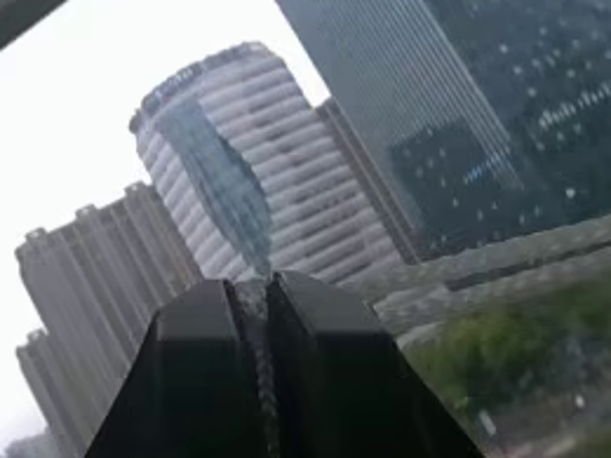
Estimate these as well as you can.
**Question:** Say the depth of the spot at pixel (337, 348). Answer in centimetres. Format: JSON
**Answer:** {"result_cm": 8.0}

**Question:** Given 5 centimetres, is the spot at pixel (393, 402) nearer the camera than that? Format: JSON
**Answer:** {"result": false}

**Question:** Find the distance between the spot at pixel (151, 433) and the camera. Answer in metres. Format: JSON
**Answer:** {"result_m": 0.070}

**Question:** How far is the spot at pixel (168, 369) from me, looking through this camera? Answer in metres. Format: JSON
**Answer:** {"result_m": 0.077}

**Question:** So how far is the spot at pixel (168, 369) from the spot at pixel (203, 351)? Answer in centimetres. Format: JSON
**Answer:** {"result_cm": 0.4}

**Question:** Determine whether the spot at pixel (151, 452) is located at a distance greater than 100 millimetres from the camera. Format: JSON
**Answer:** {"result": false}

